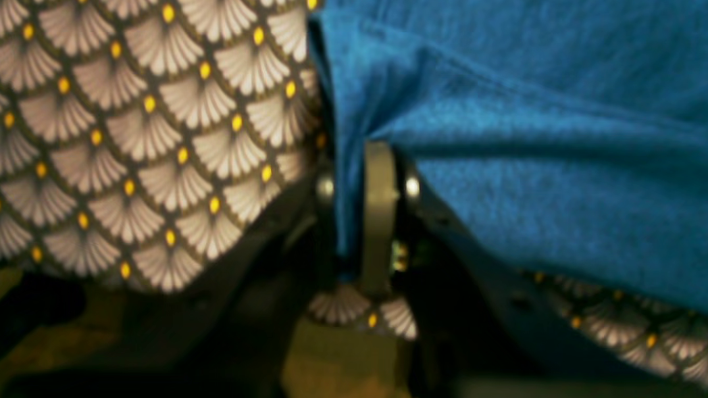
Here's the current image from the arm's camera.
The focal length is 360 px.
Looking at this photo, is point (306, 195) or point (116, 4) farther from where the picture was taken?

point (116, 4)

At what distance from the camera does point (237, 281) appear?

67 mm

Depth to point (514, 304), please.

64 mm

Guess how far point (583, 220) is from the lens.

146 mm

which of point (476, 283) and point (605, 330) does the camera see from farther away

point (605, 330)

